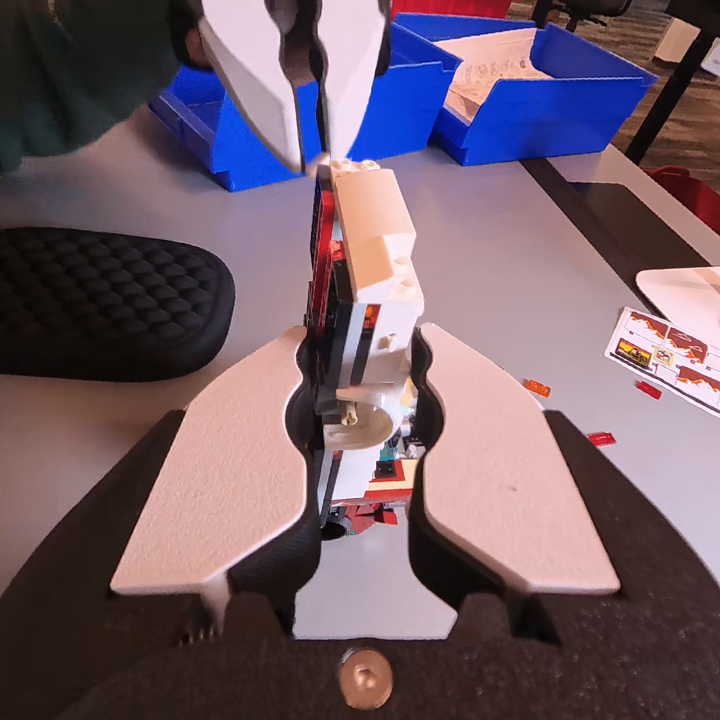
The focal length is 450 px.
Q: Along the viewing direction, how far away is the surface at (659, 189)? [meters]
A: It's roughly 0.603 meters from the lens.
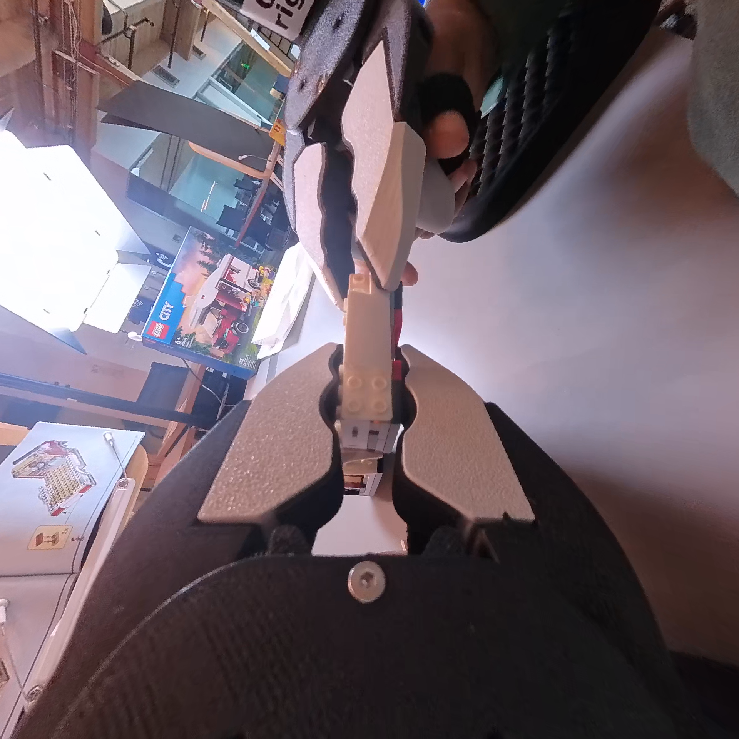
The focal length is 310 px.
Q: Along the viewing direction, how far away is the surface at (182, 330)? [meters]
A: It's roughly 0.626 meters from the lens.
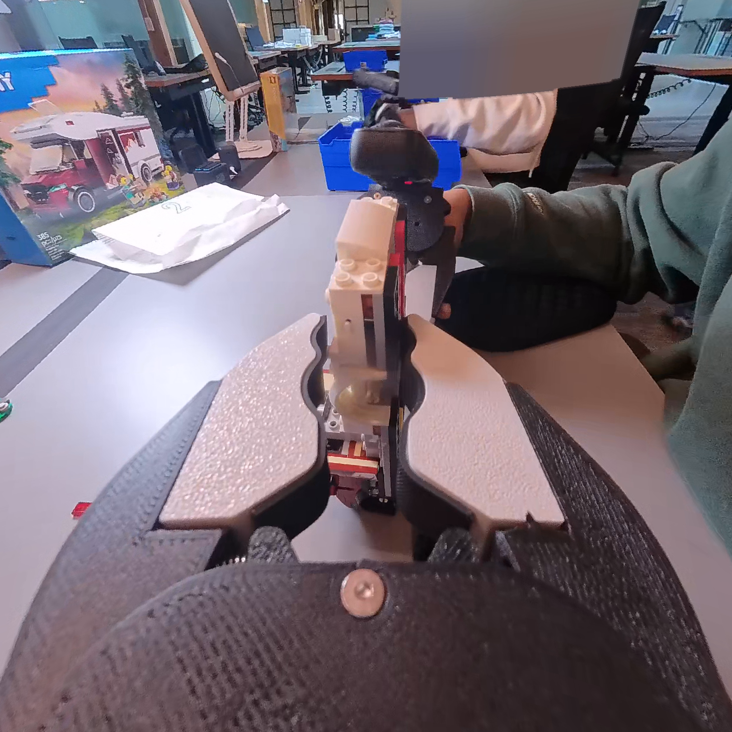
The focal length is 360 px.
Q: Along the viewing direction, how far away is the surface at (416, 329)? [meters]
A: It's roughly 0.117 meters from the lens.
